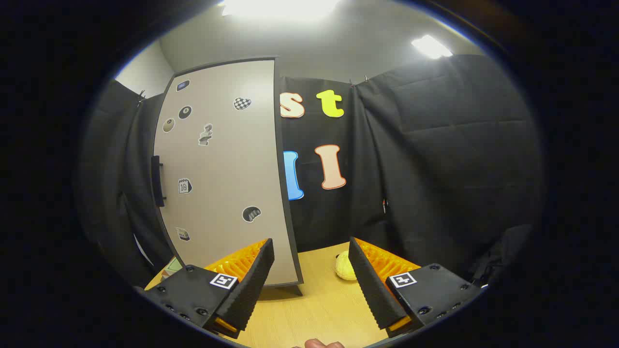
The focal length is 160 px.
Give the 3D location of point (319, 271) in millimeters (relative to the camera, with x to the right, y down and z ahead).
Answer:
(41, 486, 586)

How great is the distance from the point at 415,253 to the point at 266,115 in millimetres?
996

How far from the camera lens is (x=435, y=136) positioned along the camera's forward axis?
1.890 ft

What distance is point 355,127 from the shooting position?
3.179 feet

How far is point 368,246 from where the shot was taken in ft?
0.396

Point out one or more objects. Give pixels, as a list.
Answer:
- handle (157, 181)

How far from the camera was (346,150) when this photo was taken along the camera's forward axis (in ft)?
3.550

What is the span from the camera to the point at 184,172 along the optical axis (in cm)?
29.6

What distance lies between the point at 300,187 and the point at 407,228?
773mm

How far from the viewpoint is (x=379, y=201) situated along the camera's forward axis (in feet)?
2.896

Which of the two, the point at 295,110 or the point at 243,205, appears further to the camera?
the point at 295,110

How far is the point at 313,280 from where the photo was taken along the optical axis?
1.698 feet

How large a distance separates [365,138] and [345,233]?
2.553ft

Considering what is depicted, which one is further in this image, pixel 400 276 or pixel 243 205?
pixel 243 205

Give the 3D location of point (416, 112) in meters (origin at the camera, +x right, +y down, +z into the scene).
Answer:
(0.601, -0.420, 0.647)

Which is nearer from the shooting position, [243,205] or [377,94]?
[243,205]

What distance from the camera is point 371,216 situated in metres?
0.914

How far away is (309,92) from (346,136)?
0.527 meters
